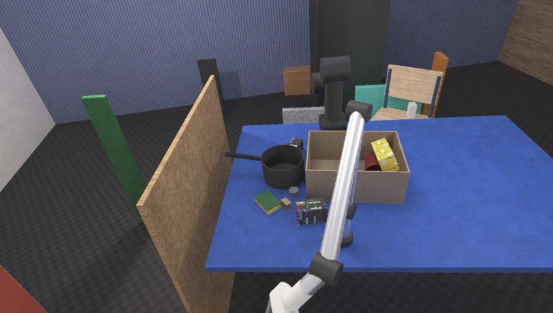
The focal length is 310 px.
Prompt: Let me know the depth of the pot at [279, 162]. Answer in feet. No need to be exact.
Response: 5

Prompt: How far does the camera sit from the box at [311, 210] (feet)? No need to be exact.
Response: 4

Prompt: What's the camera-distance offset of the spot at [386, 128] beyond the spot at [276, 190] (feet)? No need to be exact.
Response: 1

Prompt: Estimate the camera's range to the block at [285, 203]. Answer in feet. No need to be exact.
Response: 4

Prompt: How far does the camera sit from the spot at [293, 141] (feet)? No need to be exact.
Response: 5

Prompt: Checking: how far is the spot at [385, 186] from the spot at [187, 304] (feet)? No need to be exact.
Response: 3

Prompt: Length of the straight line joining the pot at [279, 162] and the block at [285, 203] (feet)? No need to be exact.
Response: 1

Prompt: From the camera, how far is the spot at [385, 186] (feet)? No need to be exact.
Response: 4

